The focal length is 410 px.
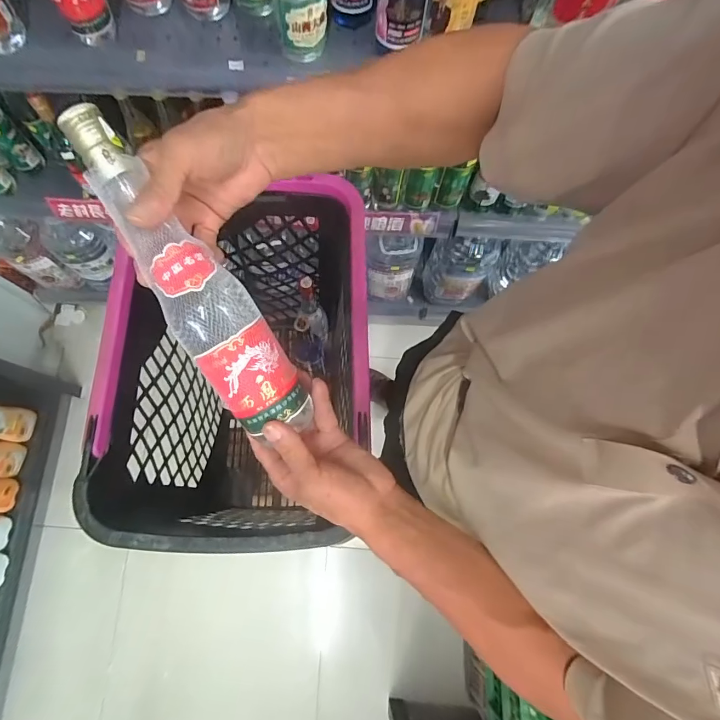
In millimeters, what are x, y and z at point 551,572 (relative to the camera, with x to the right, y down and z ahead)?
(130, 147, 281)

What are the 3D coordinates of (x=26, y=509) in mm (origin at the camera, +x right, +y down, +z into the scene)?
(-948, 428, 1070)

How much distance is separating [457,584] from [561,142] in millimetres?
312

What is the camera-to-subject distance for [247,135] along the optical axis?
11.77 inches

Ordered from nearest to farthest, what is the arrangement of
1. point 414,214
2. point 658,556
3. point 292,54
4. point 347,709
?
point 658,556 → point 292,54 → point 414,214 → point 347,709

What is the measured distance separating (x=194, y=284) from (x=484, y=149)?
23.2cm

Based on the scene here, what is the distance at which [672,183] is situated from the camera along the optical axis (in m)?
0.213

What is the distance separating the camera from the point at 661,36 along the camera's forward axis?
0.224 metres

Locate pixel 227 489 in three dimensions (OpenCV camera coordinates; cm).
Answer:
(-39.5, 39.0, 116.4)

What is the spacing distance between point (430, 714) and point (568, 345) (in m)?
1.222

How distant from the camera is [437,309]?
127.1 centimetres

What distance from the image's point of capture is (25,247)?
101.0 cm

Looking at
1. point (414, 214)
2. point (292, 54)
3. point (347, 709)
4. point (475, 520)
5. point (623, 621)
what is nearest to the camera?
point (623, 621)

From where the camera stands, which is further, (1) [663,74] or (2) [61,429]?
(2) [61,429]

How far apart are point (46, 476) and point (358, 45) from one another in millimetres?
1336

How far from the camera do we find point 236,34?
2.024 ft

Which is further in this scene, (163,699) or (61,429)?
(61,429)

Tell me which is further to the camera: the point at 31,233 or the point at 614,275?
the point at 31,233

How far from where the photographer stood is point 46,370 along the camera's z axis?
1.209 m

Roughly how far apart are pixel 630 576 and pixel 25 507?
1.416 meters

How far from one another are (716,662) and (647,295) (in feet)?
0.554

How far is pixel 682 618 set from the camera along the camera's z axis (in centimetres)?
19.5

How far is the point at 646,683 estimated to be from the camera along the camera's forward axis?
8.53 inches
